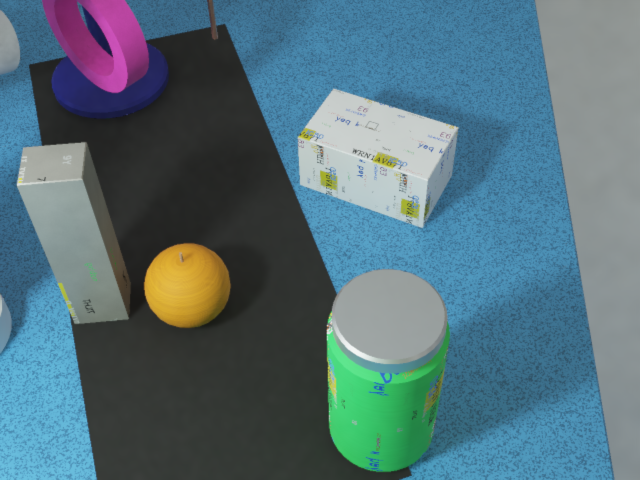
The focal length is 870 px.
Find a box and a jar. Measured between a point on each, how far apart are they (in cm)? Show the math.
Box: at (75, 230), depth ≈ 65.2 cm
Jar: at (385, 368), depth ≈ 54.0 cm
Offset in the image plane ≈ 24.1 cm
Depth offset = 65.2 − 54.0 = 11.2 cm
Total distance = √(offset in the image plane² + depth offset²) = √(24.1² + 11.2²) = 26.6 cm
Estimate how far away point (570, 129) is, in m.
1.971
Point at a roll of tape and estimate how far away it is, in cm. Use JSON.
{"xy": [90, 52], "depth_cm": 78.0}
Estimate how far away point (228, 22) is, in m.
1.014
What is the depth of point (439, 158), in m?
0.773
